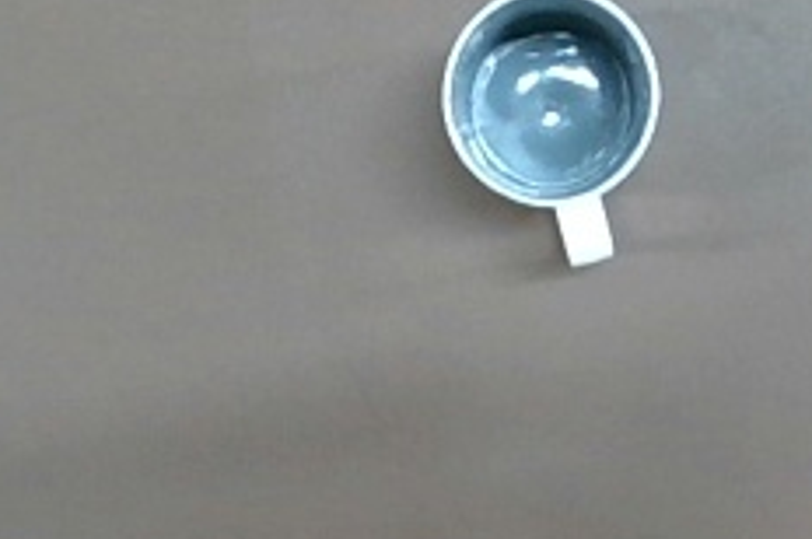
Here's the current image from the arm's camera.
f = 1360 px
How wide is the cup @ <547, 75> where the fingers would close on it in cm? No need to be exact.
approximately 9 cm
